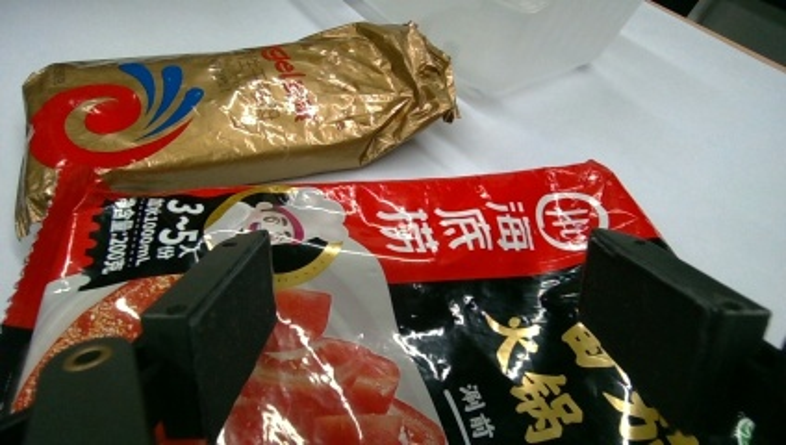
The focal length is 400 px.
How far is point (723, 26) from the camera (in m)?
1.324
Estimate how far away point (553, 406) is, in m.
0.111
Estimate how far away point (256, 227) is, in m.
0.117
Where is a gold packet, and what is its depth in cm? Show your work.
Location: (232, 102)
Endpoints: (29, 152), (452, 65)
Size in pixels = √((452 - 29)² + (152 - 65)²) = 432 px
Physical size ≈ 17.3 cm
Depth = focal length · physical size / size in pixels = 400 · 17.3 / 432 = 16.0 cm
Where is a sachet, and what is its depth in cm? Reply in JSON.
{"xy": [481, 279], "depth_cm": 13.1}
